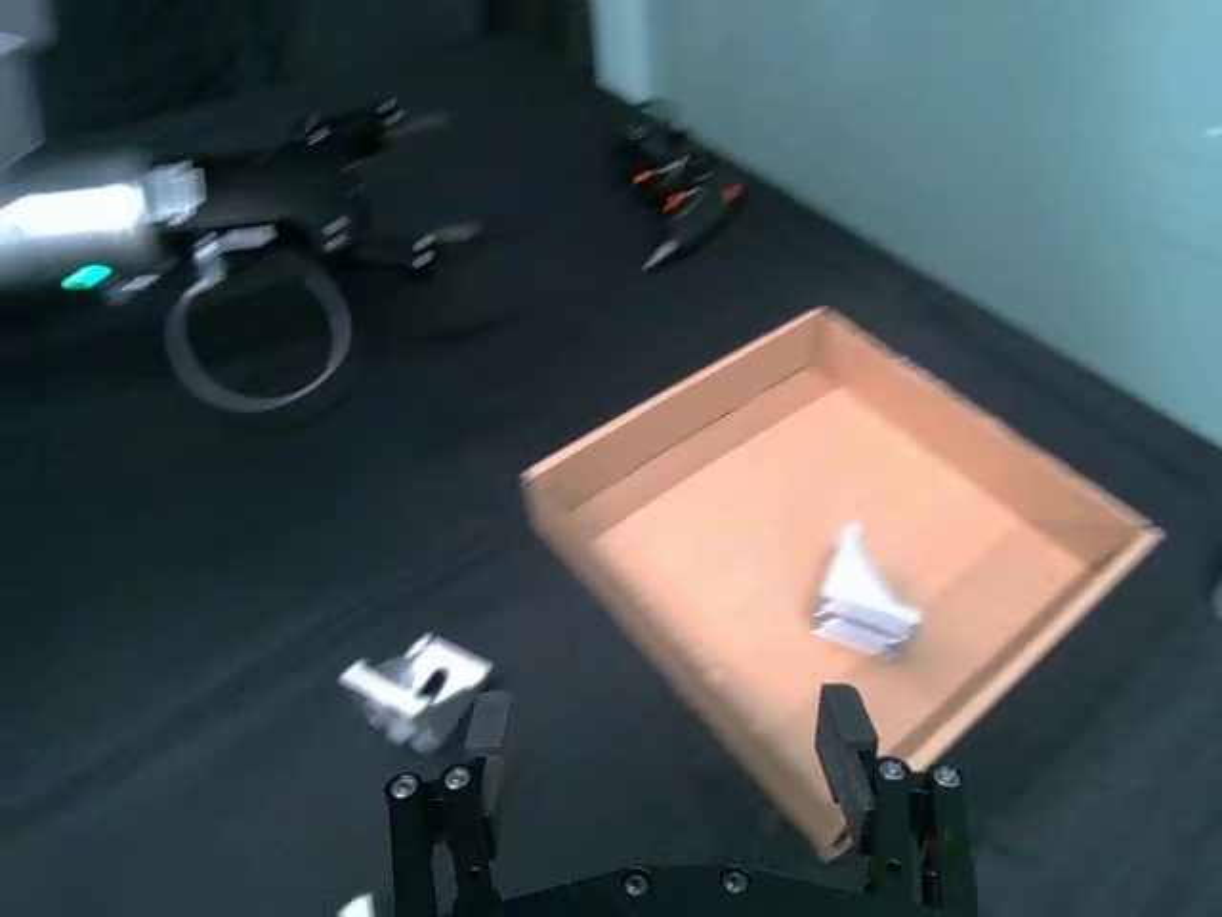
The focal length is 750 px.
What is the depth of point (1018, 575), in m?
0.36
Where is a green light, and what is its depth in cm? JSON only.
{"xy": [90, 276], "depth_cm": 35.2}
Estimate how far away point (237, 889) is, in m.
0.27
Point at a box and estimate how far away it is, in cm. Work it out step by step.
Location: (697, 511)
Endpoints: (700, 373), (996, 700)
Apparent size = √((996 − 700)² + (700 − 373)²) = 441 px
Physical size ≈ 20.3 cm
Distance from the camera = focal length × physical size / apparent size = 750 × 20.3 / 441 = 34.5 cm
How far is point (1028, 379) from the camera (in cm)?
44.8
